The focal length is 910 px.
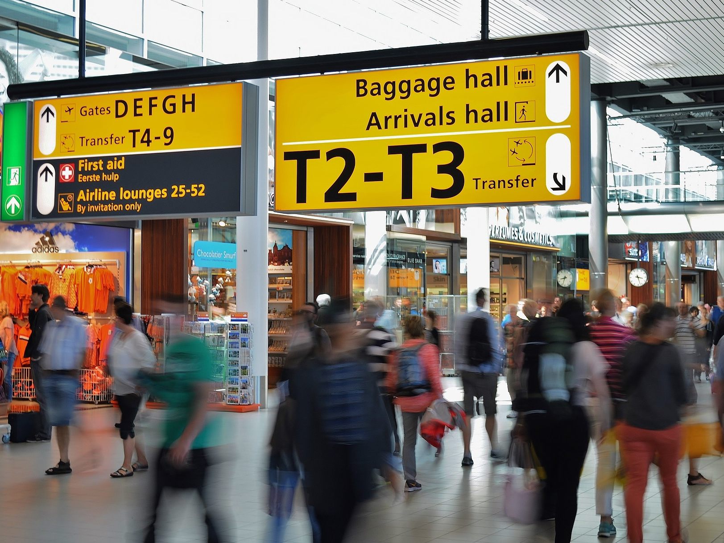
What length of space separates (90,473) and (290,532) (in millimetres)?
3521

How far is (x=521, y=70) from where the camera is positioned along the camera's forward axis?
701cm

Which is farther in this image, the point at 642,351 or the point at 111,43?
the point at 111,43

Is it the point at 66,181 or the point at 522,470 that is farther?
the point at 66,181

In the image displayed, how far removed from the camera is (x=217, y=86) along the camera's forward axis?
7.83 metres

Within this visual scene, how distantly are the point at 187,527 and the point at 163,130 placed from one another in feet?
11.1

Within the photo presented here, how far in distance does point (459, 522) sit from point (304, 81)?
3.91m

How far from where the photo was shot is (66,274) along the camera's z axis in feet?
54.0

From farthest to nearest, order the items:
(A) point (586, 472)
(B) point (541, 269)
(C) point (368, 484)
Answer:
(B) point (541, 269)
(A) point (586, 472)
(C) point (368, 484)

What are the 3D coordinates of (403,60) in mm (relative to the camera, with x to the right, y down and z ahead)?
(286, -1466, 6320)

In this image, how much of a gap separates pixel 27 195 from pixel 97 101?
3.97 ft

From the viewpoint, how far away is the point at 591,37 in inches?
533

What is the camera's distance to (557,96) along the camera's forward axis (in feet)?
22.7

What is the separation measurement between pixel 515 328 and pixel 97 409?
23.9 feet

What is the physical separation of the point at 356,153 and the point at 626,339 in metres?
2.77

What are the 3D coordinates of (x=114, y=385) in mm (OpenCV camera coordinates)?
(-2613, 1201, 9578)

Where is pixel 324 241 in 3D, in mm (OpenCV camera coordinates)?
(-828, -670, 20047)

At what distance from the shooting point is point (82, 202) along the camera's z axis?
8.43 m

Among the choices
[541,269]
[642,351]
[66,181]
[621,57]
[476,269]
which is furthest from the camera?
[541,269]

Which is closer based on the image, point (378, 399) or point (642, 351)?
point (378, 399)

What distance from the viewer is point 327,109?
753 cm

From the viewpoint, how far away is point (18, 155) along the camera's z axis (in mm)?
8664

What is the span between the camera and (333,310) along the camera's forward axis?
4.37 metres
